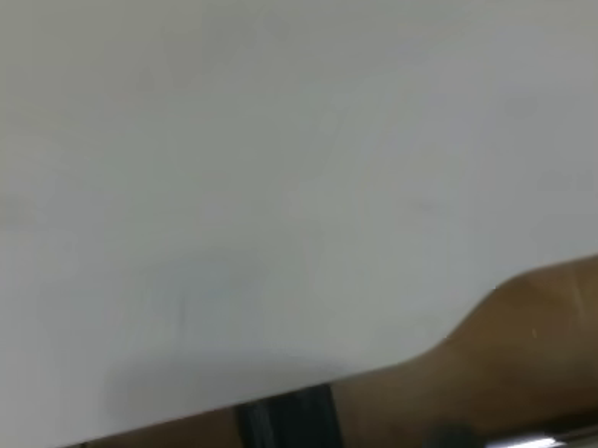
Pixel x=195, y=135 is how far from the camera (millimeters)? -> 391
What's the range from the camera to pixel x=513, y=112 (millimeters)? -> 397
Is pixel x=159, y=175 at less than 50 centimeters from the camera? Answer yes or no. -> yes
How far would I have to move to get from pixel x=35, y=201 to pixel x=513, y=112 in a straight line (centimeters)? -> 20.1
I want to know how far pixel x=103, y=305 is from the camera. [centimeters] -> 38.3
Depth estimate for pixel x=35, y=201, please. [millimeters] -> 386
